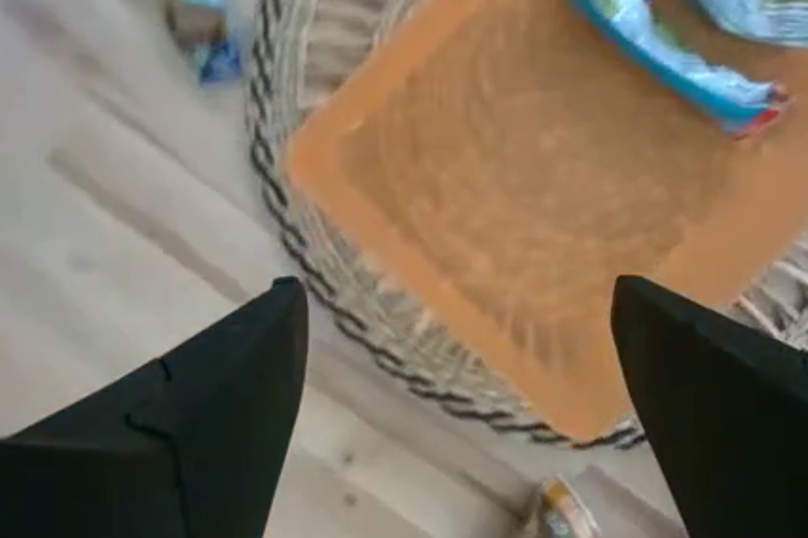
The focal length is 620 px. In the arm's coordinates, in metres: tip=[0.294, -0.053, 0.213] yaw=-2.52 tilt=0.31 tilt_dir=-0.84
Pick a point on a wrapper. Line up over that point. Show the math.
Wrapper: pixel (744, 103)
Spot straight below the gripper: (451, 216)
Error right in the image: about 0.138 m
Error up in the image: about 0.057 m
Image right, in the arm's axes = (cos(yaw), sin(yaw)) = (cos(-2.52), sin(-2.52)) = (-0.813, -0.582)
Image up, in the arm's axes = (-sin(yaw), cos(yaw)) = (0.582, -0.813)
Move = error right * image right + error up * image up = 0.138 * (-0.813, -0.582) + 0.057 * (0.582, -0.813) = (-0.079, -0.127) m
Goal = tip + move = (0.294, -0.053) + (-0.079, -0.127) = (0.215, -0.180) m
Length of the move = sqrt((-0.079)^2 + (-0.127)^2) = 0.150 m
Lined up before moving (within 0.02 m)? 0.150 >= 0.02, so no
